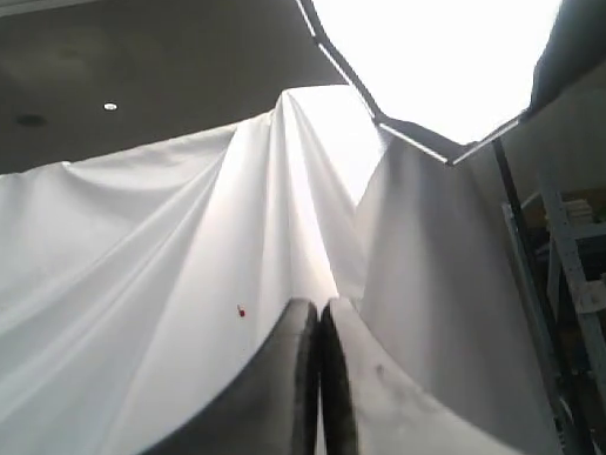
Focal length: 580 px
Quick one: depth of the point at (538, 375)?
Close to 36.4in.
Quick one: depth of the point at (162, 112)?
Close to 139.8in.
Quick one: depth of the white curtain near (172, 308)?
Close to 39.7in.
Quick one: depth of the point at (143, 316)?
Close to 40.0in.
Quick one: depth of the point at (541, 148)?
Close to 130.7in.
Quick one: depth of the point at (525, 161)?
Close to 131.7in.
